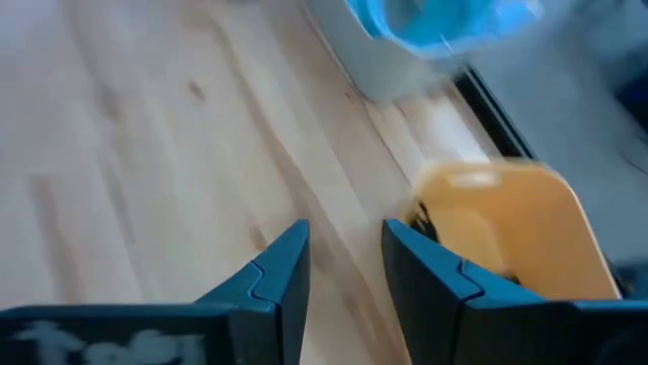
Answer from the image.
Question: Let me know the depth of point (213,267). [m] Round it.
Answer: 0.23 m

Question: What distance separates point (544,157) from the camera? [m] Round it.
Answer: 1.64 m

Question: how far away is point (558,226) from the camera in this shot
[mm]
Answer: 256 mm

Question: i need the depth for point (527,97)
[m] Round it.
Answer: 1.79 m

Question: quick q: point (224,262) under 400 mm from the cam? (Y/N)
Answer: Y

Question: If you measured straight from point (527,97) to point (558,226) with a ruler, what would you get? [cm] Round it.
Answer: 186 cm

